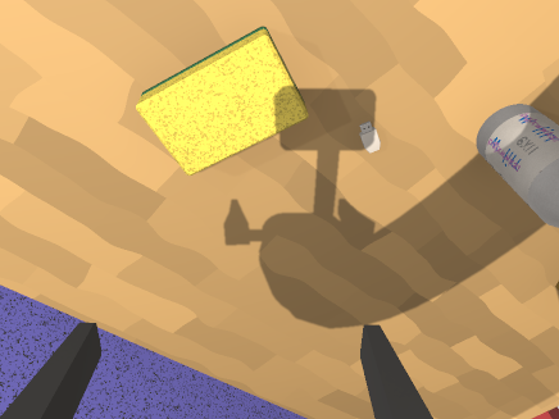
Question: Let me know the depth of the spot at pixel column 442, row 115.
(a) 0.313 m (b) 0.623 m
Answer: a

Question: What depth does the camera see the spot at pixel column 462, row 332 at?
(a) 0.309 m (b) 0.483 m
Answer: b

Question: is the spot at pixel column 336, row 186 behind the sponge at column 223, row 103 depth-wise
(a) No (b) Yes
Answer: b

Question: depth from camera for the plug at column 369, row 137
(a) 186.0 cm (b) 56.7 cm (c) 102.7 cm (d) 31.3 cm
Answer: d

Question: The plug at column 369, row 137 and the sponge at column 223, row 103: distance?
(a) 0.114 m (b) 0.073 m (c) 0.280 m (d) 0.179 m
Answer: a

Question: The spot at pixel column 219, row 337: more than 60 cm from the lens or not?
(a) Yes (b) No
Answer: b

